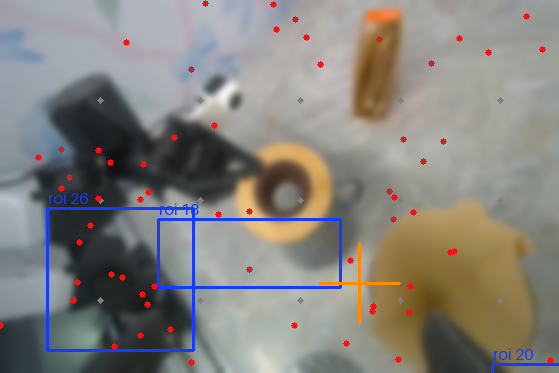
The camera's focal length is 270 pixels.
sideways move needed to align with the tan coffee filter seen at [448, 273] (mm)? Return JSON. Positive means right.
{"right_mm": 117}
